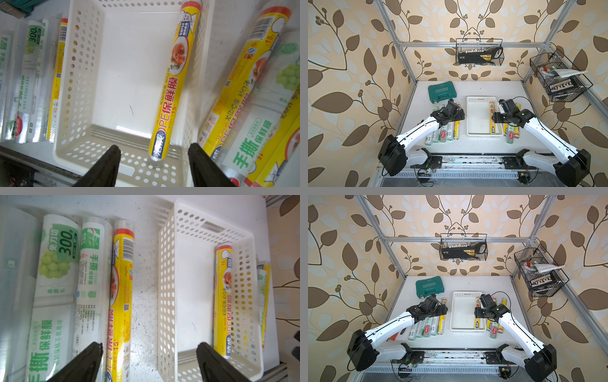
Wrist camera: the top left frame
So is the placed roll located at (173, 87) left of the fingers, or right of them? Right
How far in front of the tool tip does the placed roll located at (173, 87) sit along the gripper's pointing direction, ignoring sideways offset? 11.8 cm
